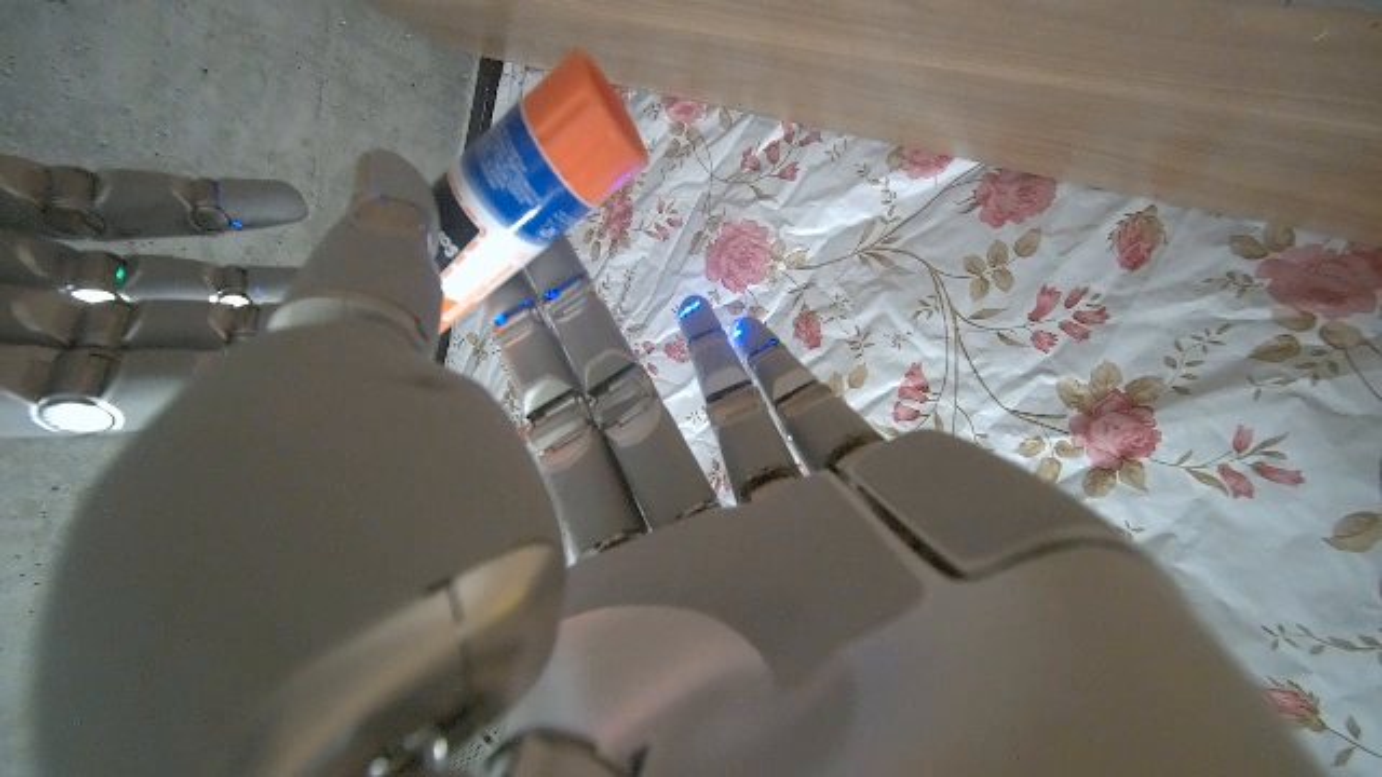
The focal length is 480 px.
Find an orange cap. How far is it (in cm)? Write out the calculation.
Position in the image: (584, 128)
Opposite edges: (547, 155), (621, 102)
Apparent size = sqrt((621 - 547)**2 + (155 - 102)**2) = 91 px
Real size ~ 1.9 cm
Depth = focal length * real size / apparent size = 480 * 1.9 / 91 = 10.0 cm
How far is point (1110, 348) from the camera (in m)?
0.40
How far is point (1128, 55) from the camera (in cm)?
24.6
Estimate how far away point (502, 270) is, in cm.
12.0
